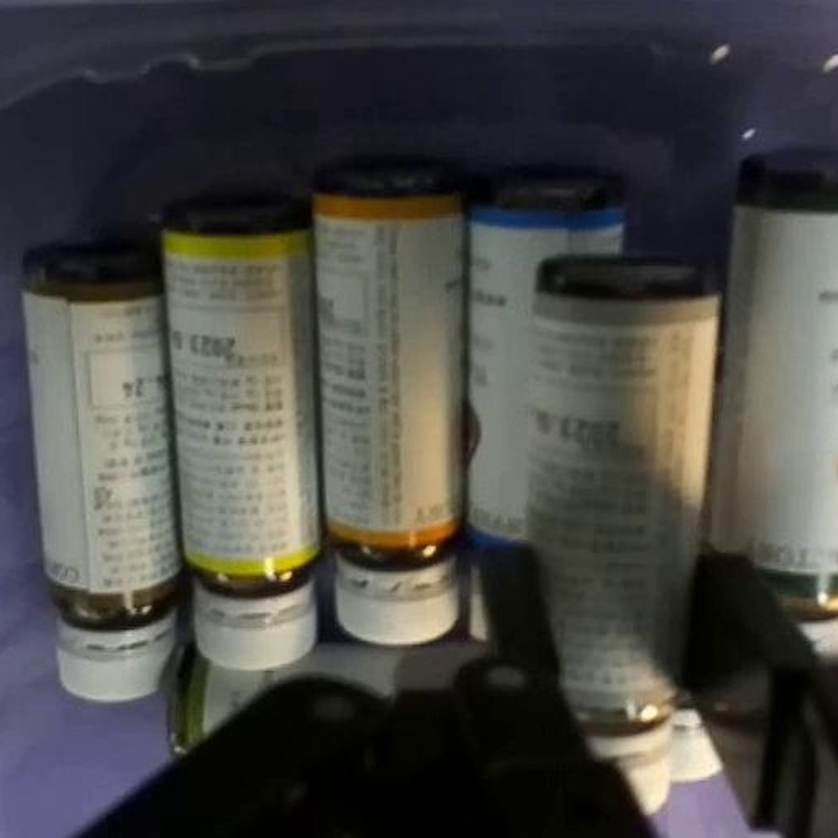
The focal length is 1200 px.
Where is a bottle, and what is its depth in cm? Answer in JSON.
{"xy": [94, 296], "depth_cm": 18.7}
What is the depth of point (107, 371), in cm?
19.1
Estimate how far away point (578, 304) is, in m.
0.15
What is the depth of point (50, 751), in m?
0.24
